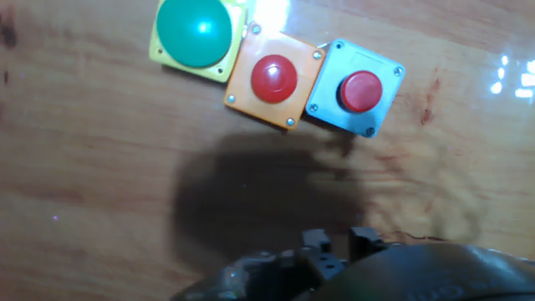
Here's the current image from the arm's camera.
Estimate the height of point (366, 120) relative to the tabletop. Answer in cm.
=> It's 7.1 centimeters up.
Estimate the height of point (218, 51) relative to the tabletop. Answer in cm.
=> It's 8.6 centimeters up.
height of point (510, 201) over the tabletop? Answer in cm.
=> It's 0.0 centimeters up.
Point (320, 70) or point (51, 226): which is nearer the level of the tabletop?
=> It's point (51, 226).
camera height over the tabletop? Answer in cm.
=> It's 41.2 centimeters up.
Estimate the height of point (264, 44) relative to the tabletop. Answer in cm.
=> Its height is 6.4 centimeters.
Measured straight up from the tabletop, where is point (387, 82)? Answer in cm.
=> It's 7.2 centimeters up.
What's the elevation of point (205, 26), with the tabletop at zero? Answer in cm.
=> Its height is 8.9 centimeters.
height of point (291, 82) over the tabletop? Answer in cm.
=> Its height is 8.5 centimeters.
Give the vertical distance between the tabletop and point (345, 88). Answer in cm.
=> It's 9.2 centimeters up.
